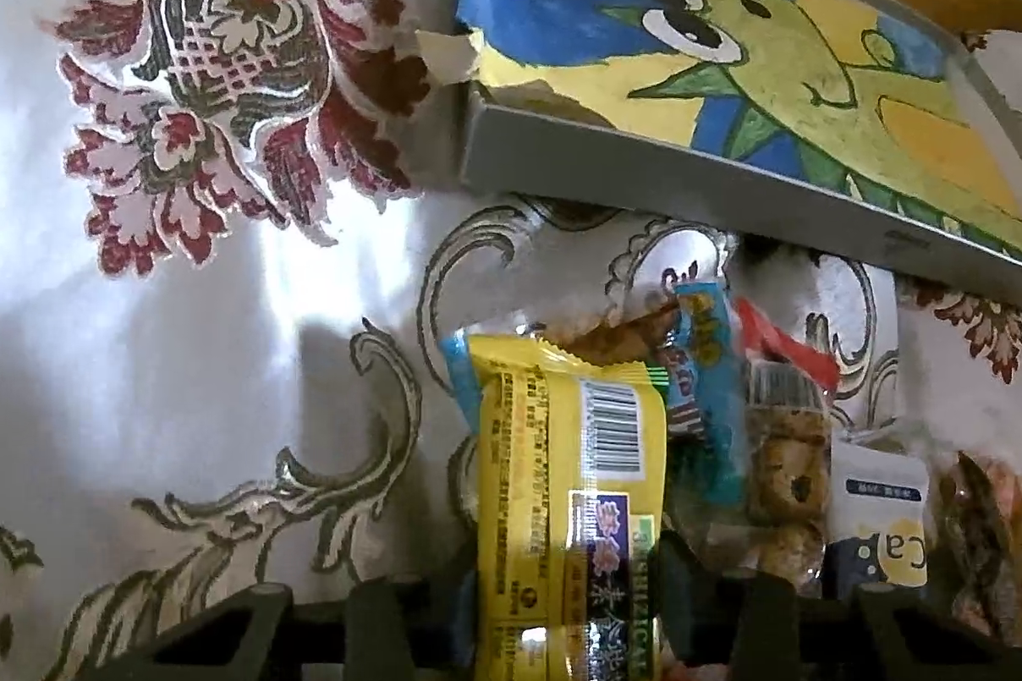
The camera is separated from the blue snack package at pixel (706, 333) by 19.7cm.
